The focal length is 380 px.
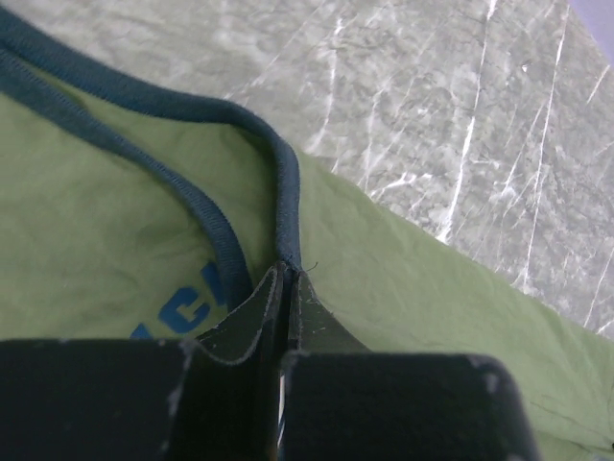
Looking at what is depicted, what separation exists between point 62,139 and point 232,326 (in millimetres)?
123

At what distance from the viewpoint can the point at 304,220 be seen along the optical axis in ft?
0.69

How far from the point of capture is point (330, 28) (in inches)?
8.64

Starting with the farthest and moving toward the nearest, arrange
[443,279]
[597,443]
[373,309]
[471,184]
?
1. [597,443]
2. [471,184]
3. [443,279]
4. [373,309]

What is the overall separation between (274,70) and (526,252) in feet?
0.87

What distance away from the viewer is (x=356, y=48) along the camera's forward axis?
0.751 feet

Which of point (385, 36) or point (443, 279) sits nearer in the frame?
point (385, 36)

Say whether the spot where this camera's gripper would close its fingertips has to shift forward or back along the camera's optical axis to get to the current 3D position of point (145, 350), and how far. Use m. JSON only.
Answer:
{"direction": "back", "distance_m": 0.115}

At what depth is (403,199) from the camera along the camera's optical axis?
9.94 inches

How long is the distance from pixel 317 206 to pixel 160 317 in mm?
101

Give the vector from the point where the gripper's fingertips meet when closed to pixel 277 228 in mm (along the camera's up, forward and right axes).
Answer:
(20, 33, -8)

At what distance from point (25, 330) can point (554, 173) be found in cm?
40.9

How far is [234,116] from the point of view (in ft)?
0.60

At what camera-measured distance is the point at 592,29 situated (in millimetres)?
367

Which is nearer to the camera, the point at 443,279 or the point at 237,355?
the point at 237,355

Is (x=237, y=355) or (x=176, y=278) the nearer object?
(x=237, y=355)

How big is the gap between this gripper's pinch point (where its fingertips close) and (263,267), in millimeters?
43

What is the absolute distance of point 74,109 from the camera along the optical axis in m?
0.15

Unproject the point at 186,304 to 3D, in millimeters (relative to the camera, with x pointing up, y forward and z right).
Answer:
(-34, 177, -56)

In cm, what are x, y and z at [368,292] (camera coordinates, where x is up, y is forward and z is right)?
(-3.7, 23.3, 3.9)

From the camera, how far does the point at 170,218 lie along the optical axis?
0.17 meters

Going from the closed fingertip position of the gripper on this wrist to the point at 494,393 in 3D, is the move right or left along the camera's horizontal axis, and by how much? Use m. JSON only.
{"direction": "right", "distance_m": 0.022}

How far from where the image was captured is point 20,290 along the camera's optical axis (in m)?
0.15

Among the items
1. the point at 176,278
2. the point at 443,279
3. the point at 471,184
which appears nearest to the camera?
the point at 176,278

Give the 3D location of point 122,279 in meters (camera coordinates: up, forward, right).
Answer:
(-0.021, 0.165, -0.081)

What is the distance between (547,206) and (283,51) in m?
0.28

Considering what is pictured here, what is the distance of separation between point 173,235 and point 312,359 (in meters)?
0.15
